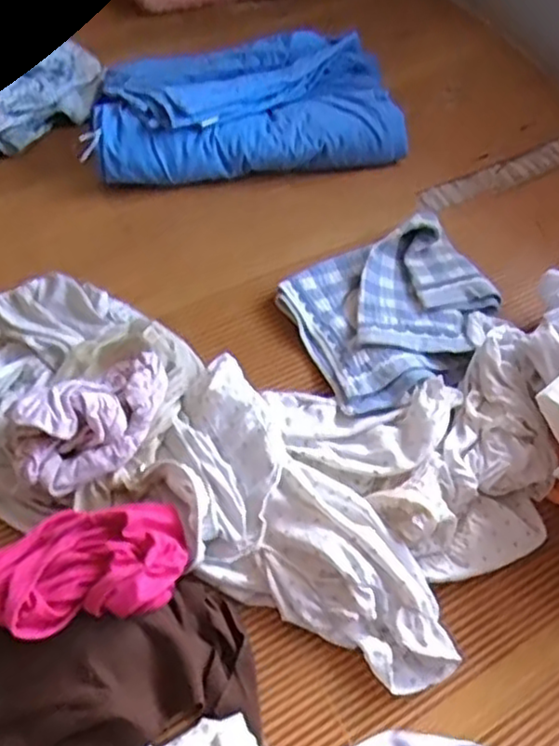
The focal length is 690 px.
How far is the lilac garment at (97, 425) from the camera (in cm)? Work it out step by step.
Edge pixels: (8, 442), (167, 386)
True size ≈ 17.0 cm
Size in pixels = √((167 − 8)² + (442 − 386)²) = 169 px
Depth = focal length × true size / size in pixels = 690 × 17.0 / 169 = 69.4 cm
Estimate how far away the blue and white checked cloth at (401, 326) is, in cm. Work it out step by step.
Edge pixels: (312, 362), (485, 276)
True size ≈ 24.8 cm
Size in pixels = √((485 − 312)² + (362 − 276)²) = 193 px
Depth = focal length × true size / size in pixels = 690 × 24.8 / 193 = 88.7 cm
